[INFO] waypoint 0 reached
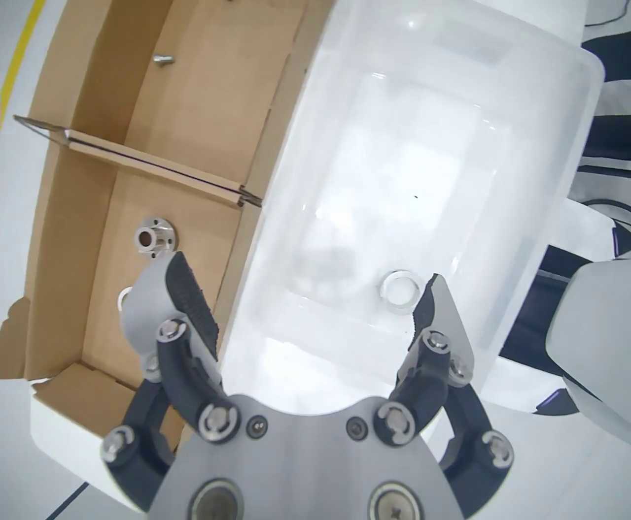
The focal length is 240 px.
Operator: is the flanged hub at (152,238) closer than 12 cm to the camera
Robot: No.
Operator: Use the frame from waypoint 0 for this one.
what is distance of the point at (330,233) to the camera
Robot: ~27.2 cm.
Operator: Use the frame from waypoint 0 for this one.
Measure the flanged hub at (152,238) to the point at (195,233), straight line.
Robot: ~4.8 cm.
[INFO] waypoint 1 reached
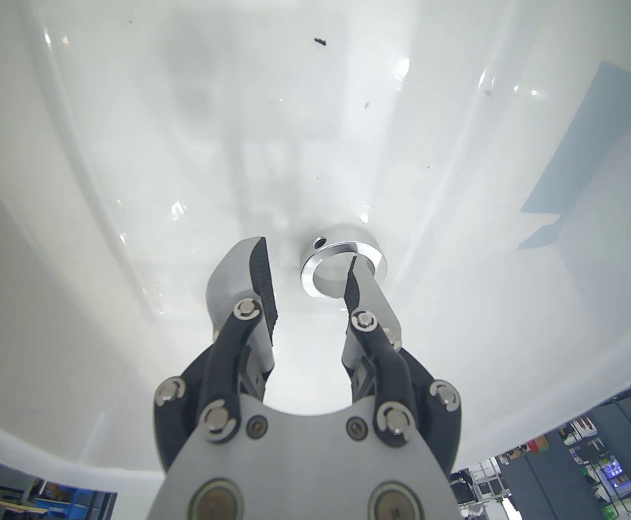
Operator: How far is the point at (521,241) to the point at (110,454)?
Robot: ~26.9 cm.
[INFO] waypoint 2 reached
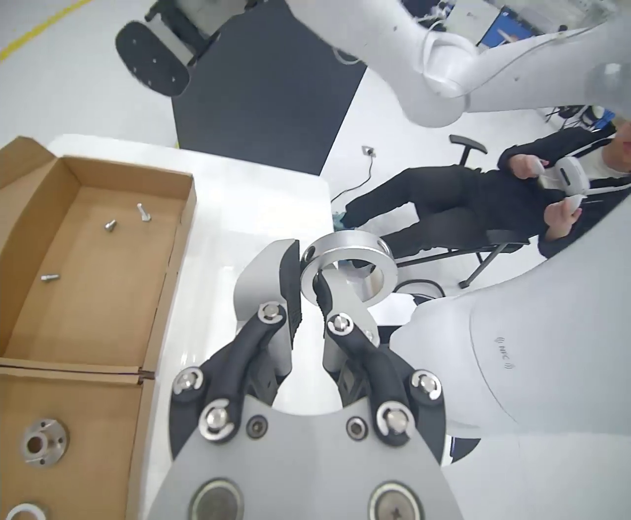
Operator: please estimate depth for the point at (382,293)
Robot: ~12.4 cm.
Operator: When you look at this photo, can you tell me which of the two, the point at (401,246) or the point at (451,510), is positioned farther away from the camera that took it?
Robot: The point at (401,246).
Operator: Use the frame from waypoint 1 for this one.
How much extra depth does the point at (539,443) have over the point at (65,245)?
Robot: ~313.0 cm.
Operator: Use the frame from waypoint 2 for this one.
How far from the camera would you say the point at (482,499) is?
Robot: ~99.1 cm.
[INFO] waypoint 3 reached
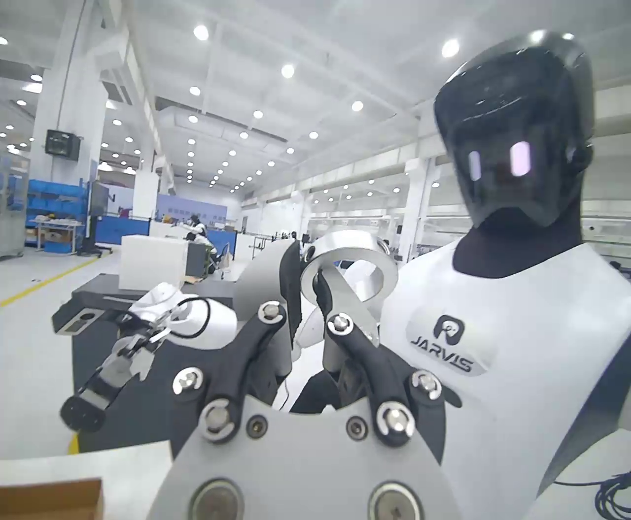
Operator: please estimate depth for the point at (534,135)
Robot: ~23.4 cm.
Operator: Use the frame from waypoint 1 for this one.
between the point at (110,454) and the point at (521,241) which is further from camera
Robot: The point at (521,241).
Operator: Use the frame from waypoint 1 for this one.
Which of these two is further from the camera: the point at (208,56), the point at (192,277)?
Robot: The point at (192,277).
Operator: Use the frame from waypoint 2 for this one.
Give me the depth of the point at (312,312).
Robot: ~42.3 cm.
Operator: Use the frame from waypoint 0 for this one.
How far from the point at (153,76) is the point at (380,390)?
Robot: ~48.6 cm.
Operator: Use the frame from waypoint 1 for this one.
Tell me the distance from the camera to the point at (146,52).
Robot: ~7.8 cm.
